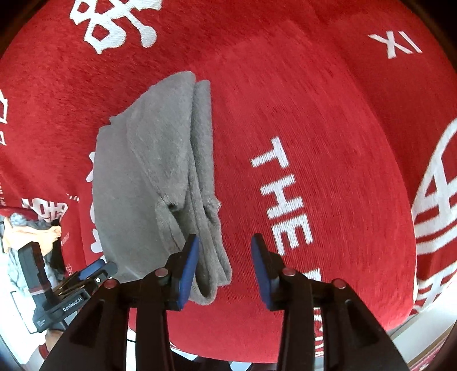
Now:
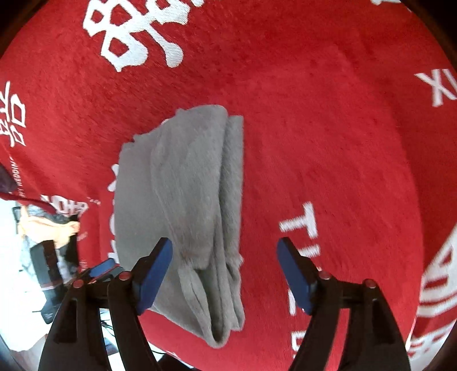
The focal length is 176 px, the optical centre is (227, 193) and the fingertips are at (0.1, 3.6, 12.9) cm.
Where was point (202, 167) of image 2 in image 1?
[174, 116]
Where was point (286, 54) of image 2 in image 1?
[247, 30]
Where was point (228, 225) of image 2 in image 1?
[202, 168]
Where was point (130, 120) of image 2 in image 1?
[107, 101]
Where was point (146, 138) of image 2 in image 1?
[122, 116]
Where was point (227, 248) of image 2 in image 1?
[203, 190]
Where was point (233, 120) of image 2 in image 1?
[201, 83]
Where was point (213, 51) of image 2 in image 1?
[182, 31]
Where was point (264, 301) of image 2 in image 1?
[249, 244]
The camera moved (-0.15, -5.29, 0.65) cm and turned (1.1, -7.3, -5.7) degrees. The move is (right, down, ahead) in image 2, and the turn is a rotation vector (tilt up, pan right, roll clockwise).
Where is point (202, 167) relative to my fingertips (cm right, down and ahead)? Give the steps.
Match in image 1: (174, 116)
Lens distortion: too large to triangulate
Estimated depth: about 16.3 cm
Right of the camera = (x - centre x) * depth / focal length = (202 - 227) * 16.3 / 176 = -2.3 cm
Down from the camera = (y - centre y) * depth / focal length = (167 - 193) * 16.3 / 176 = -2.4 cm
Offset = (right, down, depth) - fingertips = (-2.3, -2.4, 16.3) - (0.1, 3.6, 12.9) = (-2.4, -6.0, 3.4) cm
Between the fingers? no
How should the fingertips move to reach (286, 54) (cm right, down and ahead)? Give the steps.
Match in image 1: (247, 30)
Lens distortion: too large to triangulate
Estimated depth: about 15.7 cm
Right of the camera: about 7.3 cm
Down from the camera: about -17.4 cm
Offset = (right, down, depth) - fingertips = (7.3, -17.4, 15.7) - (0.1, 3.6, 12.9) = (7.2, -21.0, 2.8) cm
Between the fingers? no
